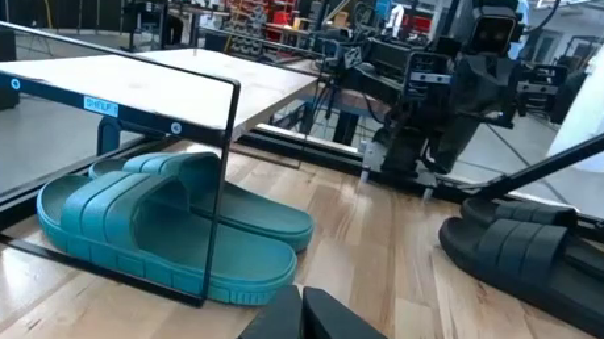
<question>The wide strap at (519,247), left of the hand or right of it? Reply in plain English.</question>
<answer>For alignment with the wide strap at (519,247), the direction of travel is right.</answer>
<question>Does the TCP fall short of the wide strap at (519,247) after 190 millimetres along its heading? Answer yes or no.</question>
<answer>Yes.</answer>
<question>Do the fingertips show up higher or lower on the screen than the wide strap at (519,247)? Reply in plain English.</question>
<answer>In the 2D image, the fingertips appear lower than the wide strap at (519,247).</answer>
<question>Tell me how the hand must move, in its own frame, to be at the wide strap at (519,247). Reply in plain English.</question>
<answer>In the end effector's own frame, reaching the wide strap at (519,247) takes a move of 259 millimetres right, 115 millimetres down and 330 millimetres forward.</answer>
